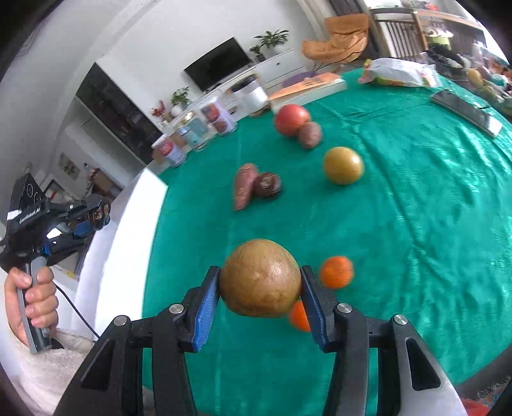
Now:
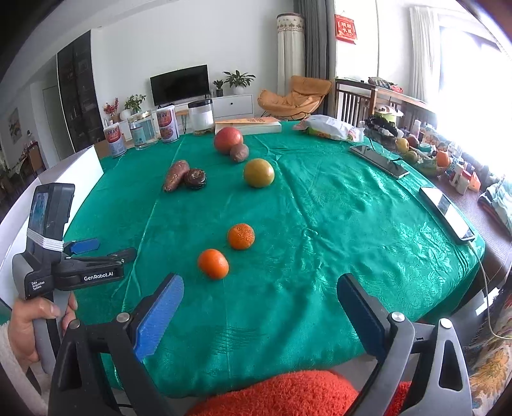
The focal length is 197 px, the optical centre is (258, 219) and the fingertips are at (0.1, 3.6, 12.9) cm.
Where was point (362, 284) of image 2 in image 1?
[463, 322]
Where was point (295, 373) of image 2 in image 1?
out of view
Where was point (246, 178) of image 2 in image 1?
[328, 175]
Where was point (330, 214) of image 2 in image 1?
[436, 216]
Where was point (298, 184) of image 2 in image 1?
[392, 171]
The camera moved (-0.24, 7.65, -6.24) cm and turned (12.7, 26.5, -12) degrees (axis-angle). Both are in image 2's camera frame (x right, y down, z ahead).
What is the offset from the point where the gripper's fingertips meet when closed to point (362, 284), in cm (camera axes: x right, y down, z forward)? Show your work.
Match in image 1: (463, 322)
Lens distortion: too large to triangulate
Estimated depth ≈ 18.6 cm
Right of the camera ≈ 11.3 cm
Down from the camera ≈ 7.1 cm
Offset = (right, down, depth) - fingertips = (11.3, 7.1, 18.6) - (0.1, 3.6, 12.9) = (11.2, 3.5, 5.7) cm
Between the fingers? no
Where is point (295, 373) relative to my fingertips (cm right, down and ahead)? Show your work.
Match in image 1: out of view, so can't triangulate
Estimated depth ≈ 12.0 cm
Right of the camera ≈ 2.9 cm
Down from the camera ≈ 12.4 cm
Offset = (right, down, depth) - fingertips = (2.9, 12.4, 12.0) - (0.1, 3.6, 12.9) = (2.8, 8.8, -0.9) cm
Between the fingers? no
